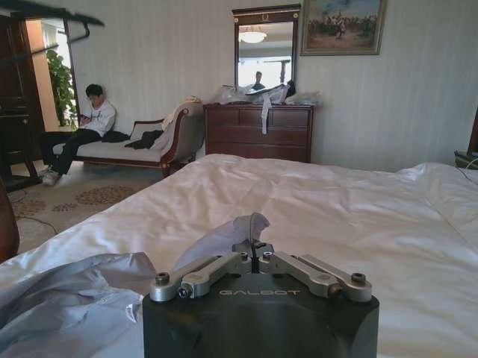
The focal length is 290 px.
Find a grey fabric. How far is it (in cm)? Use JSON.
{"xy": [73, 309], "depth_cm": 41.7}
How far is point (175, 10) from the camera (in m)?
3.513
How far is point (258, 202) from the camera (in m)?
1.017
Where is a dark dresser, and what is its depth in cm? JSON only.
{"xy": [233, 124], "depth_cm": 316.3}
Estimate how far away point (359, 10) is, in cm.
296.6
